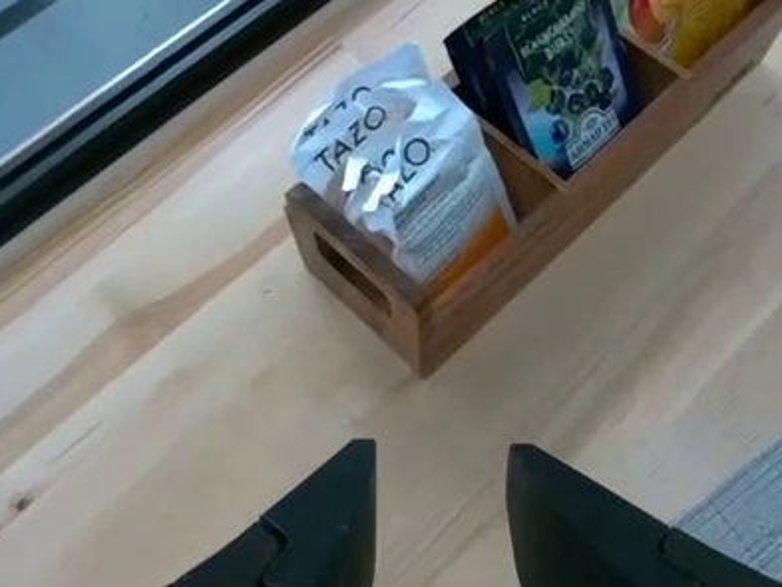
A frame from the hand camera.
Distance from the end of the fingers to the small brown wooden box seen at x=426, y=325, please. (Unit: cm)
14

